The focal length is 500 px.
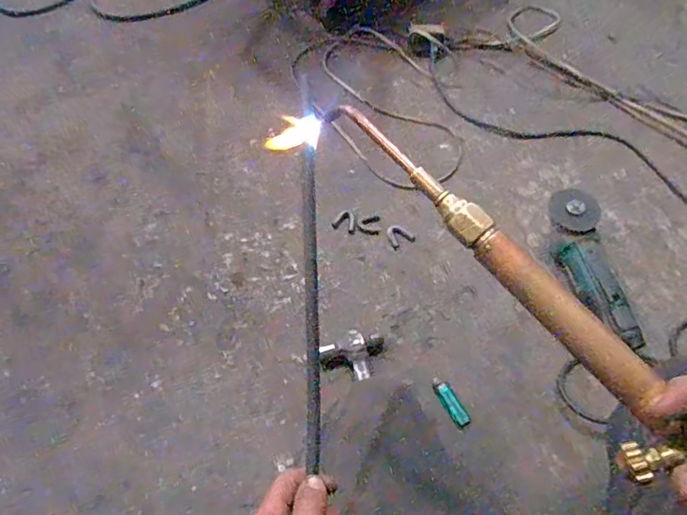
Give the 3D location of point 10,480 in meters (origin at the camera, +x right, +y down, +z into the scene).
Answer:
(-0.524, 0.351, 0.779)

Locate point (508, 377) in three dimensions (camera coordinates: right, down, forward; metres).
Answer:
(0.275, 0.201, 0.827)

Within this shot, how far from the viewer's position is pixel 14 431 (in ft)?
2.678

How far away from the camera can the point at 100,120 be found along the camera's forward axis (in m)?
1.171

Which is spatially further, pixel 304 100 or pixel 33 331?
pixel 304 100

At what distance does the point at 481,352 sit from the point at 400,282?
0.619 feet

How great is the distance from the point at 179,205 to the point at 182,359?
1.079 feet

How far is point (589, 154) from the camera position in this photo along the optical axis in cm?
102.5

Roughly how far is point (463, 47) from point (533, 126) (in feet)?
0.834

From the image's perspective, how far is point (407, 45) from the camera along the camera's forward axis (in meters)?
1.181

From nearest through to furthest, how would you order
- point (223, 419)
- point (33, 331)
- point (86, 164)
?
point (223, 419) < point (33, 331) < point (86, 164)

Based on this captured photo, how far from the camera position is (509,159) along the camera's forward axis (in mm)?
1018

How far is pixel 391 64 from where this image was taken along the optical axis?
1.181m

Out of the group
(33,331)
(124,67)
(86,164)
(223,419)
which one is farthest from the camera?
(124,67)

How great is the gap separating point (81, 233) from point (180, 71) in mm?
469

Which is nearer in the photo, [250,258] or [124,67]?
[250,258]

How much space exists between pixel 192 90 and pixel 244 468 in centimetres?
85.5

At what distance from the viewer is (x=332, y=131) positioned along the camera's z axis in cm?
106.6

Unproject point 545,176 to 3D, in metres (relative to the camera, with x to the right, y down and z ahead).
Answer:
(0.410, -0.165, 1.005)

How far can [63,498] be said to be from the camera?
2.513 feet

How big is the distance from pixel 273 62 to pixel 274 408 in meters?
0.825

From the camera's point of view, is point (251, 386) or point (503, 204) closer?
point (251, 386)

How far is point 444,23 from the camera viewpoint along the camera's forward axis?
117.6 centimetres
